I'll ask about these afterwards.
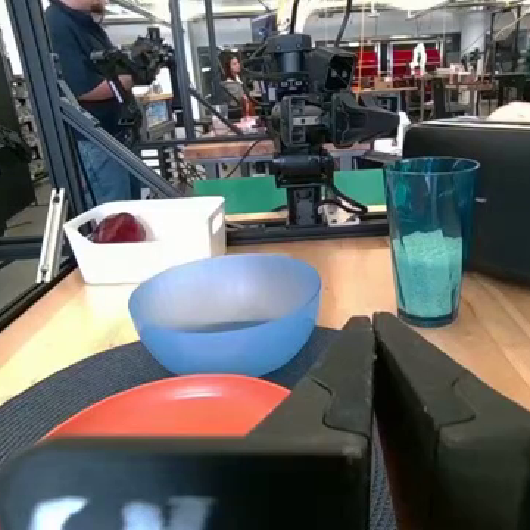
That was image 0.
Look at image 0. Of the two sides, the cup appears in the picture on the right.
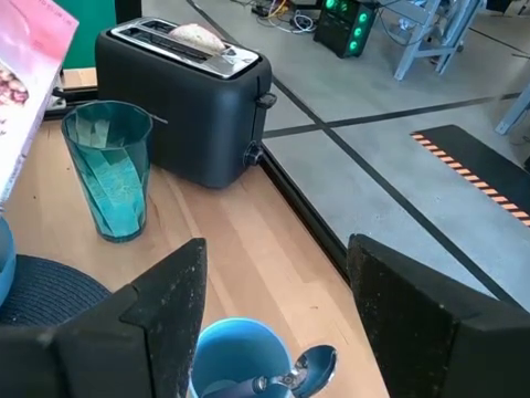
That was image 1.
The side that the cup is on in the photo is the left.
